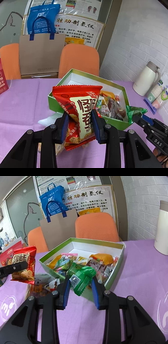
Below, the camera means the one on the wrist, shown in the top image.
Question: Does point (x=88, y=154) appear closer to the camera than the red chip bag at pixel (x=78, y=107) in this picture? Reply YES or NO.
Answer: NO.

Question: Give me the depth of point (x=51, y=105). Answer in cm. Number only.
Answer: 23.0

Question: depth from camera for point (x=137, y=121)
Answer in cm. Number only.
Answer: 14.2

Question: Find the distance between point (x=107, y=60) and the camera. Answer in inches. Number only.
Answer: 39.6

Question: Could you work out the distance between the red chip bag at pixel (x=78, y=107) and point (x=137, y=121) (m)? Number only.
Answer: 0.155

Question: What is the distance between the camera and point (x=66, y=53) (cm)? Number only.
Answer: 58.8

